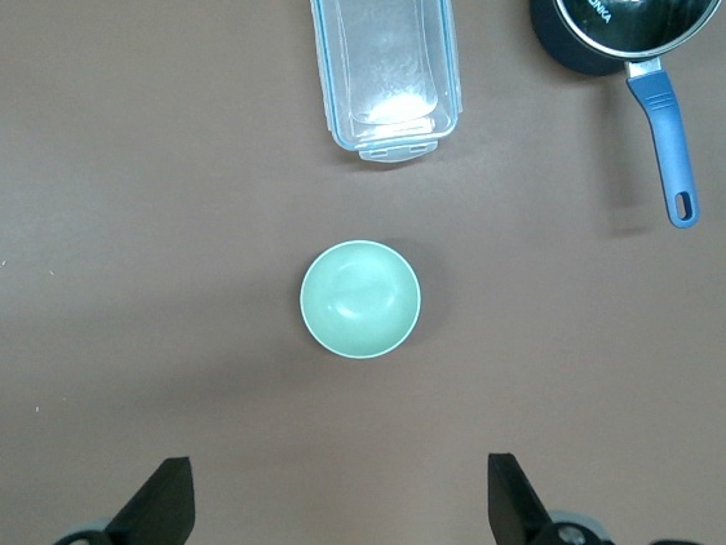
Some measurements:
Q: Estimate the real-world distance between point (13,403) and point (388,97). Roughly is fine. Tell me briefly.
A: The actual distance between point (13,403) and point (388,97) is close to 0.61 meters.
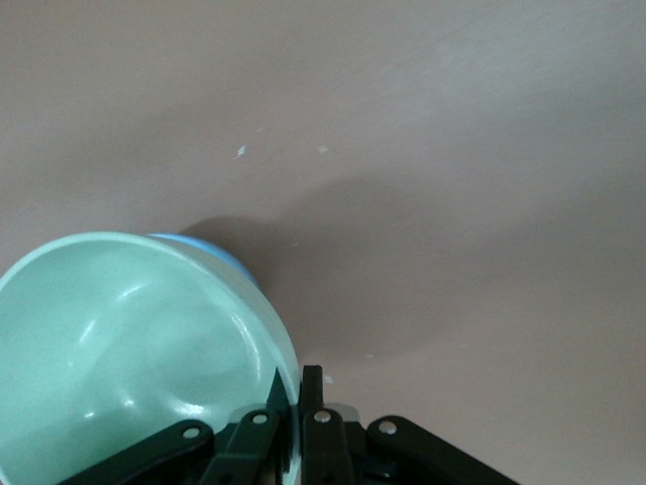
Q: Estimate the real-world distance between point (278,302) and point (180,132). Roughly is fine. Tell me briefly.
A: The actual distance between point (278,302) and point (180,132) is close to 0.14 meters.
